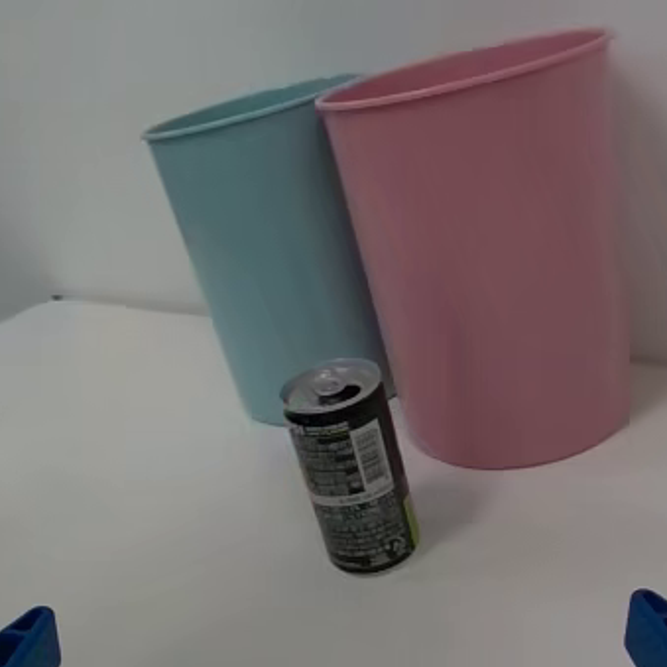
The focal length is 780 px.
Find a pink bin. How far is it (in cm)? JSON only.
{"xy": [485, 225], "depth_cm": 39.3}
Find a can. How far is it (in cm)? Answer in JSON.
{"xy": [345, 439], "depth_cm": 37.0}
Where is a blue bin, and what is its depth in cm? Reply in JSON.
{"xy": [262, 211], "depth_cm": 48.9}
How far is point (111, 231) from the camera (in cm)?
90.6
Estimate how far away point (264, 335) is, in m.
0.537
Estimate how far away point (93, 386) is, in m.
0.752
